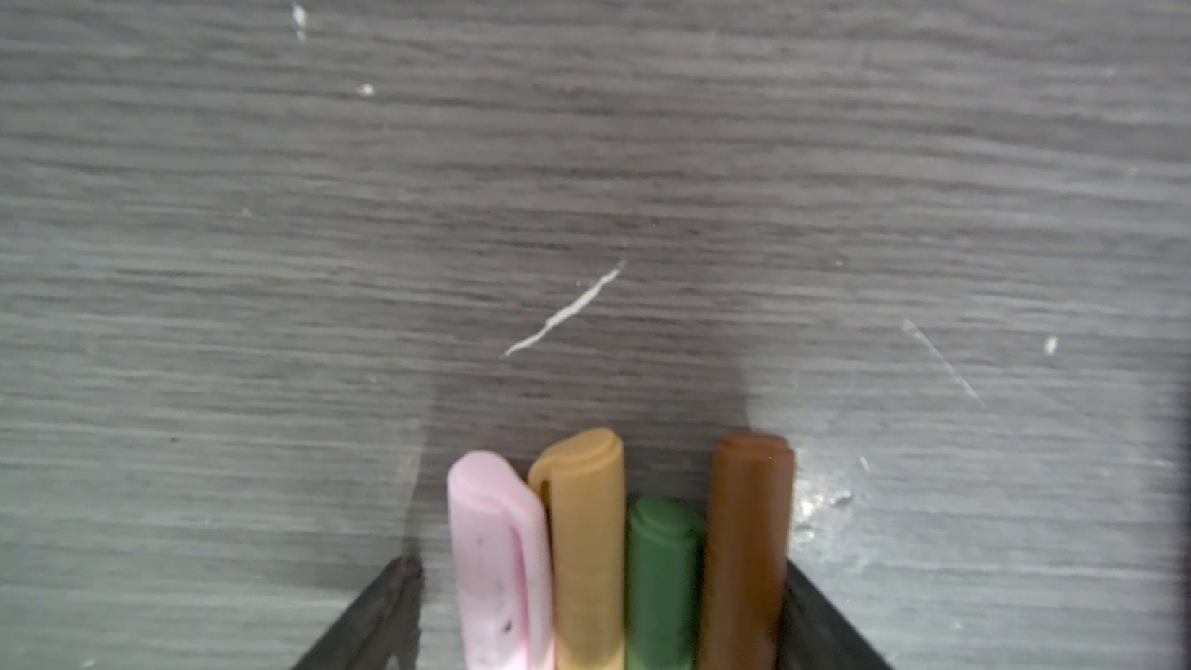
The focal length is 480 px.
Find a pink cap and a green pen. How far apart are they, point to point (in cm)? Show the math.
Pink cap: pixel (497, 516), depth ≈ 8.2 cm
Green pen: pixel (661, 524), depth ≈ 8.2 cm
Difference in the image plane ≈ 2.8 cm
Depth difference = 8.2 - 8.2 = 0.0 cm
Distance = √(difference in the image plane² + depth difference²) = √(2.8² + 0.0²) = 2.8 cm
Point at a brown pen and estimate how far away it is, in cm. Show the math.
Position in the image: (752, 459)
Opposite edges: (702, 595), (780, 603)
Size in pixels = √((780 - 702)² + (603 - 595)²) = 78 px
Physical size ≈ 1.2 cm
Depth = focal length × physical size / size in pixels = 480 × 1.2 / 78 = 7.4 cm
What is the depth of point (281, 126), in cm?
7.5
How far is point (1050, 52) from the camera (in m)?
0.072
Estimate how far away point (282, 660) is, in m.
0.103
